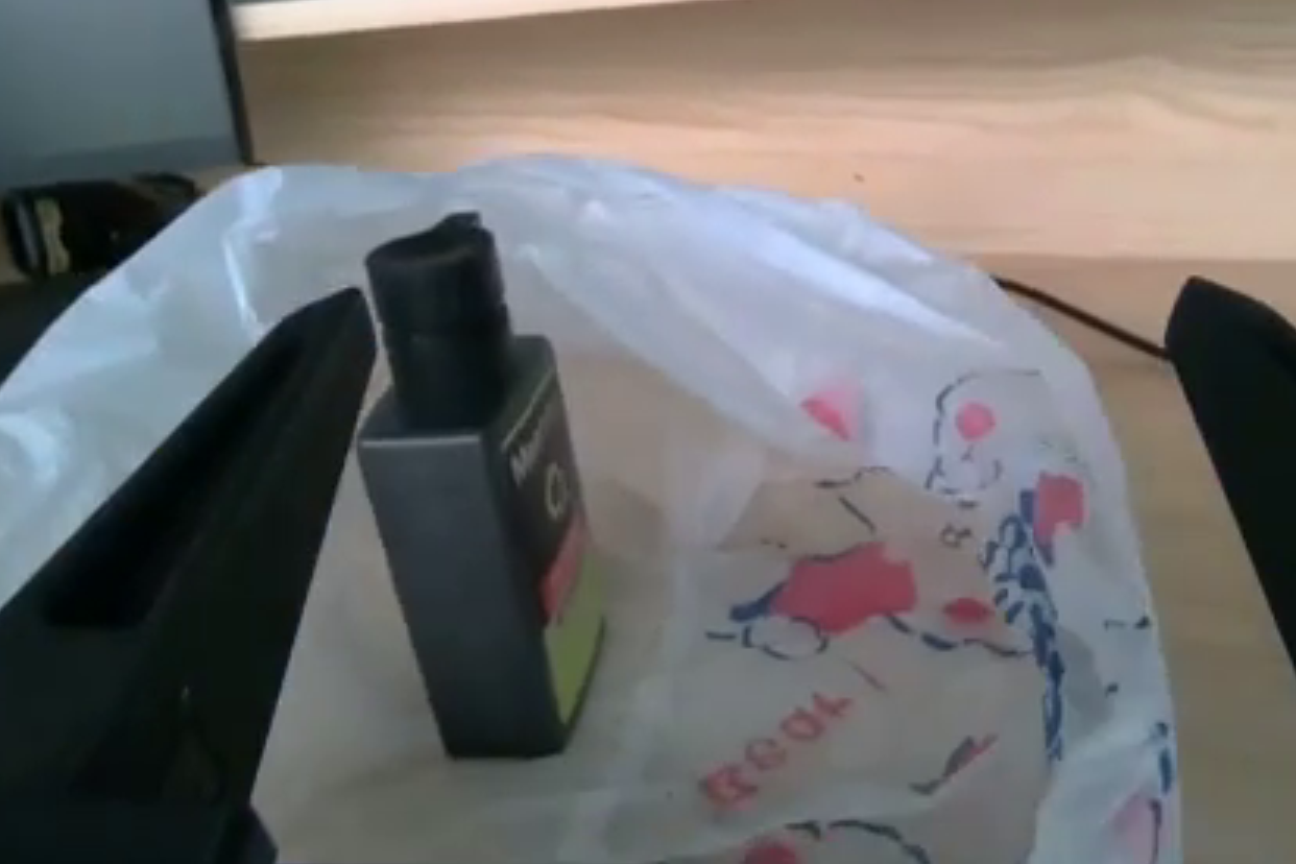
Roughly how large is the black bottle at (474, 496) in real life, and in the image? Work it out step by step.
True span ≈ 14.1 cm
Opposite edges: (425, 234), (522, 754)
Apparent span = √((522 − 425)² + (754 − 234)²) = 529 px
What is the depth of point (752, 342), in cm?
33.4
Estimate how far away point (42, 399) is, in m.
0.226
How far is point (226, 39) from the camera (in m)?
0.540
